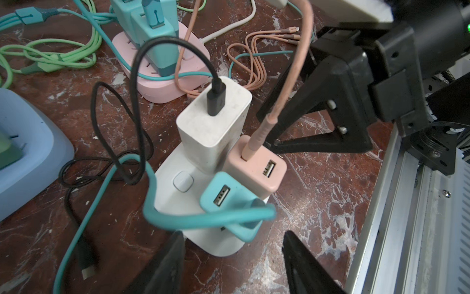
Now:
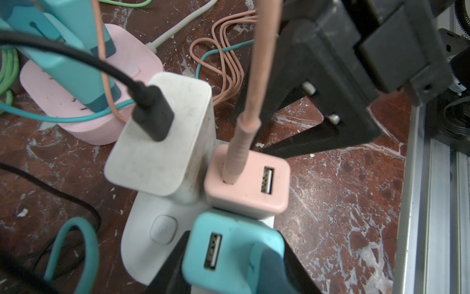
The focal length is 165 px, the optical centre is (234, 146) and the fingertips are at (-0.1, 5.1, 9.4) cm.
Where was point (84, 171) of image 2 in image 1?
[141, 119]
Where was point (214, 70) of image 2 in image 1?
[244, 68]
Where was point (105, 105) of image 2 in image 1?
[171, 72]
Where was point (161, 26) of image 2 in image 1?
[207, 28]
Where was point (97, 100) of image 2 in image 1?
[168, 67]
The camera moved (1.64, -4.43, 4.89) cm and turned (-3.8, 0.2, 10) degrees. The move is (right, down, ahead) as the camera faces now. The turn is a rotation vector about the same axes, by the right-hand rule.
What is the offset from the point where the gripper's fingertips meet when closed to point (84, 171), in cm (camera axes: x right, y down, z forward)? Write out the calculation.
Match in image 1: (141, 119)
Lens distortion: small
Corrected for the turn = (141, 119) rotated by (3.8, -0.2, -10) degrees = (135, 125)
Disparity in x = 135 - 84 = 51 px
Pixels from centre = 135 - 234 = -99 px
Depth = (focal length * move right - pixels from centre * move ahead) / disparity = (165 * 1.64 - (-99) * 4.89) / 51 = (270.6 - (-484.11)) / 51 = 754.71 / 51 = 14.8 cm
Right of the camera = (x - centre x) * depth / focal length = (84 - 234) * 14.8 / 165 = -13.5 cm
Down from the camera = (y - centre y) * depth / focal length = (171 - 146) * 14.8 / 165 = 2.2 cm
Offset = (right, down, depth) - fingertips = (-13.5, 2.2, 14.8) - (-0.1, 5.1, 9.4) = (-13.4, -2.9, 5.4) cm
If I closed now, would that point be between the fingertips? no
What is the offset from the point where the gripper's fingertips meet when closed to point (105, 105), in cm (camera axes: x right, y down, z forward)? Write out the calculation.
Match in image 1: (171, 72)
Lens distortion: small
Corrected for the turn = (171, 72) rotated by (3.8, -0.2, -10) degrees = (155, 71)
Disparity in x = 155 - 105 = 50 px
Pixels from centre = 155 - 234 = -79 px
Depth = (focal length * move right - pixels from centre * move ahead) / disparity = (165 * 1.64 - (-79) * 4.89) / 50 = (270.6 - (-386.31)) / 50 = 656.91 / 50 = 13.1 cm
Right of the camera: about -10.3 cm
Down from the camera: about -3.0 cm
Offset = (right, down, depth) - fingertips = (-10.3, -3.0, 13.1) - (-0.1, 5.1, 9.4) = (-10.2, -8.1, 3.7) cm
If I closed now, would that point be between the fingertips? no
